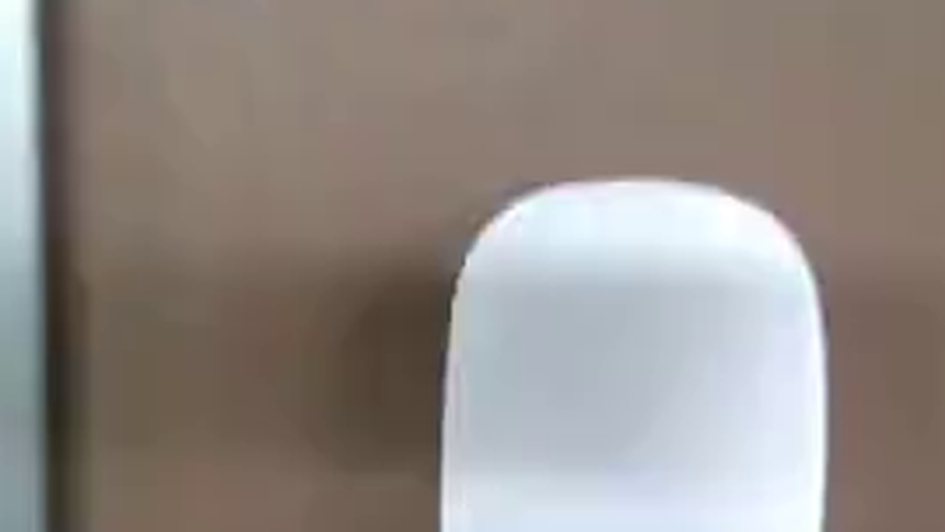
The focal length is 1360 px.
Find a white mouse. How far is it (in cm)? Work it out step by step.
Pixel: (638, 344)
Edges: (442, 516), (820, 516)
Apparent size = 820 - 442 = 378 px
Physical size ≈ 6.0 cm
Distance = focal length * physical size / apparent size = 1360 * 6.0 / 378 = 21.6 cm
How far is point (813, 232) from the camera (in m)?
0.215
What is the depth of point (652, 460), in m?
0.211
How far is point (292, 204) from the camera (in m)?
0.213
